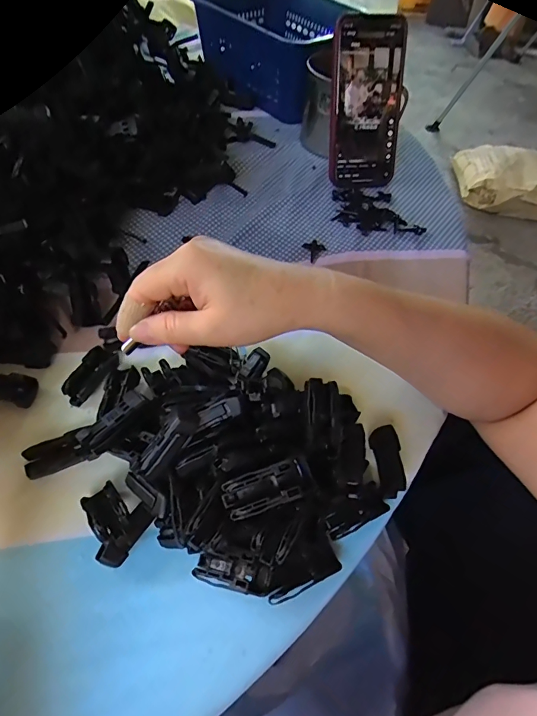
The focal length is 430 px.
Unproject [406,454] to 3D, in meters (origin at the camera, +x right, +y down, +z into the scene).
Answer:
(0.099, 0.069, 0.309)

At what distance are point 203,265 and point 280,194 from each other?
286mm

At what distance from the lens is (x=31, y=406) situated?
30.9 centimetres

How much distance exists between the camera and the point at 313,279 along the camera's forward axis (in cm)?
25.1

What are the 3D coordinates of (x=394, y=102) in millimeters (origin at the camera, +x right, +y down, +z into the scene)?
(139, -282, 471)

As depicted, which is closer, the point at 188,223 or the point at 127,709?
the point at 127,709

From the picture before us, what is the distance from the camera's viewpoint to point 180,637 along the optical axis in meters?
0.23

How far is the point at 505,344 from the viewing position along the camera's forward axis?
28.9 cm

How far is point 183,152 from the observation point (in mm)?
459

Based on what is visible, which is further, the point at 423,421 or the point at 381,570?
the point at 381,570

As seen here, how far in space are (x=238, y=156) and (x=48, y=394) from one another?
14.54 inches

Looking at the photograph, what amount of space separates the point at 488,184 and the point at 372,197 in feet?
5.29

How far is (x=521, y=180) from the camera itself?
6.301 ft

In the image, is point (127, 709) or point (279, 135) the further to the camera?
point (279, 135)

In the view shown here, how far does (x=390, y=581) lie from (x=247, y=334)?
330 mm

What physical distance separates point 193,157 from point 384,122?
218 mm

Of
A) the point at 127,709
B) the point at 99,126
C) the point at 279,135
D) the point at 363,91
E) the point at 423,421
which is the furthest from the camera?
the point at 279,135

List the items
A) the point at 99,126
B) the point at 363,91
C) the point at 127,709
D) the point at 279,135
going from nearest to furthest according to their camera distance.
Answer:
the point at 127,709 < the point at 99,126 < the point at 363,91 < the point at 279,135

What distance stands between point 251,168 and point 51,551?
17.24 inches

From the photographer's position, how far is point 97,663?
0.747ft

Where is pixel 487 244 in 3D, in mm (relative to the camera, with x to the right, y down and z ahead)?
(913, -472, 1794)

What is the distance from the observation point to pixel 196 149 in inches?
18.35

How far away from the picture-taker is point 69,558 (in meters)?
0.26
